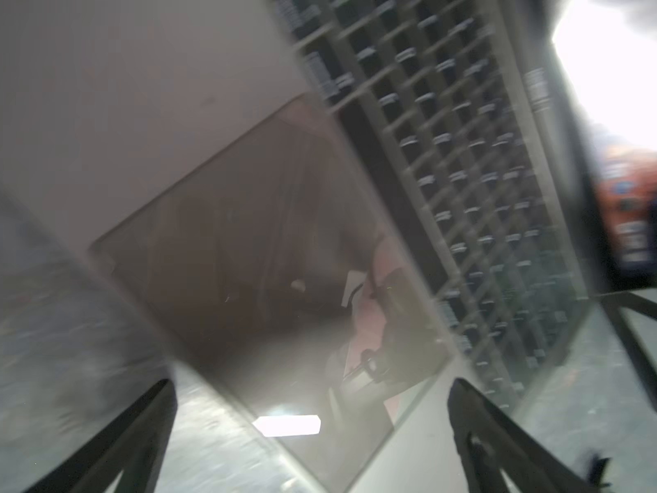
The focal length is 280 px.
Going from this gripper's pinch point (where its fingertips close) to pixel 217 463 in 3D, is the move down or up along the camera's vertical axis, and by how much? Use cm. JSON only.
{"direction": "down", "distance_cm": 3.2}

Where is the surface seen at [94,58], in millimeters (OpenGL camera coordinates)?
(-71, 53, -76)

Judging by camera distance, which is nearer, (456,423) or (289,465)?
(456,423)

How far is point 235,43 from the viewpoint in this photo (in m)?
0.09

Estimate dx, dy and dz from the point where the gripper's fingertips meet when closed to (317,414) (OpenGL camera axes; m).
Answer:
(0.001, -0.023, -0.029)

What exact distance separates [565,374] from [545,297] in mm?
71

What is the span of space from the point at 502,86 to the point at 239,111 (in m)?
0.14

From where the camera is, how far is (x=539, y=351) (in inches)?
7.86

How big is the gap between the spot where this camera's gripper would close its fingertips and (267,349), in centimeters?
2.5

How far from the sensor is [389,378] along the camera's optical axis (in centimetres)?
14.3

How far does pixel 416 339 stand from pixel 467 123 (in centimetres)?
10.7

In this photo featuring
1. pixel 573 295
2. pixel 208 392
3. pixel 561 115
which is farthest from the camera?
pixel 573 295

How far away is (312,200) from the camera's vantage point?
11.1 centimetres

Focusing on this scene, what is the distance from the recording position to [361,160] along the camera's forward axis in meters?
0.12

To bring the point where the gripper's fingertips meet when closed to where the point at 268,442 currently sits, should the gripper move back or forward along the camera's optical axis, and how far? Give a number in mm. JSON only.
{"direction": "forward", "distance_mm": 20}

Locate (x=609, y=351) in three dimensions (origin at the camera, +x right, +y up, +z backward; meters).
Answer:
(0.233, -0.081, -0.250)

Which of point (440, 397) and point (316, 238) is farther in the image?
point (440, 397)

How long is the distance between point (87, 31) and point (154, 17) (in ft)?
0.06

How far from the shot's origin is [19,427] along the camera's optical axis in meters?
0.08

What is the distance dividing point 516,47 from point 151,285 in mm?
210

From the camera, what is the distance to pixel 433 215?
14.2cm

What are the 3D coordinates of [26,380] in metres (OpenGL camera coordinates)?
(-0.092, -0.038, -0.078)

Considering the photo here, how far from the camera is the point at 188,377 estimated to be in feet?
0.32

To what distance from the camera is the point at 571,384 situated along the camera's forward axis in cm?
22.6

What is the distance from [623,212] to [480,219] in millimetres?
145

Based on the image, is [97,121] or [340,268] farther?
[340,268]

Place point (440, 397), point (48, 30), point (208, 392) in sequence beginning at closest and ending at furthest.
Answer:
point (48, 30), point (208, 392), point (440, 397)
